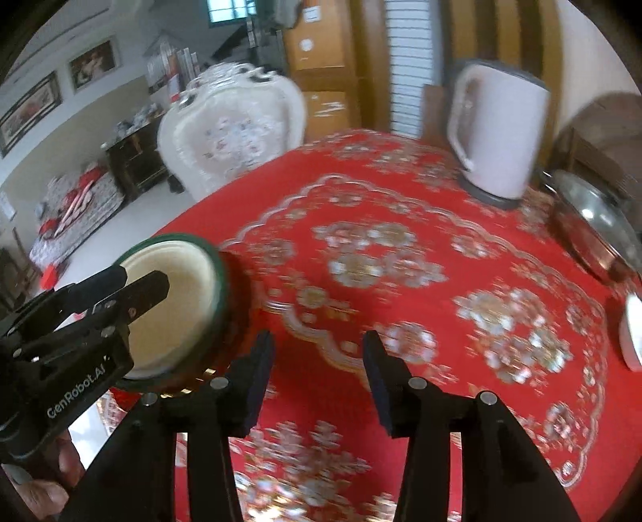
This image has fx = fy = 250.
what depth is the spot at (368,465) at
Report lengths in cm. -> 14.4 cm
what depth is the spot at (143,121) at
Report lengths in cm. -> 214.8 cm
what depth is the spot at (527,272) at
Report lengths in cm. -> 23.7 cm
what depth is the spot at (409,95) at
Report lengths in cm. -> 75.5 cm
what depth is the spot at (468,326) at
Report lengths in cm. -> 20.9 cm
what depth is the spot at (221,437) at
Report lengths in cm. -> 5.4 cm
